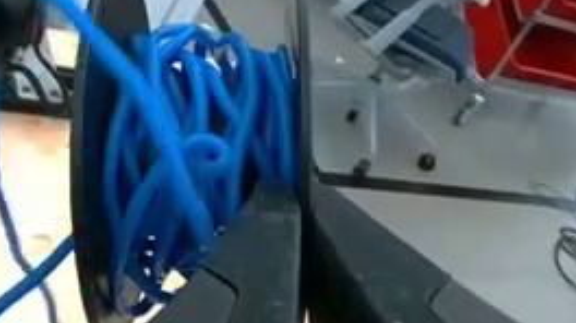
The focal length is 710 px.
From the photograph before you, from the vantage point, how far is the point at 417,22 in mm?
2373

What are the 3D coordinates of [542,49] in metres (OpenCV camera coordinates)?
(1.167, -0.525, 3.317)

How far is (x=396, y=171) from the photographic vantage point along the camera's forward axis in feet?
8.82

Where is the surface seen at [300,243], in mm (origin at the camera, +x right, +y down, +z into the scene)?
(1, 10, 87)

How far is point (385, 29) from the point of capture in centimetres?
231.3

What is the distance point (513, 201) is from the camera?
294.2cm

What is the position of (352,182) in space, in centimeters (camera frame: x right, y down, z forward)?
(21.6, 6.6, 248.6)

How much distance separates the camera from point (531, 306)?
2409mm

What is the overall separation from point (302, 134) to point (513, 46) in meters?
3.22

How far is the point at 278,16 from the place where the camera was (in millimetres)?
3329

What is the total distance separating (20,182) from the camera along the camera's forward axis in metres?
0.65

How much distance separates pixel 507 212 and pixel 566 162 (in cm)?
85.8

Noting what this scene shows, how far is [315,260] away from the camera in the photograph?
0.297 feet

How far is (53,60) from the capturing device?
0.80 m

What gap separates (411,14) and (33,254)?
6.154 ft

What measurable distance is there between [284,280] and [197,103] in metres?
0.04

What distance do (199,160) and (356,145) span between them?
2.57m
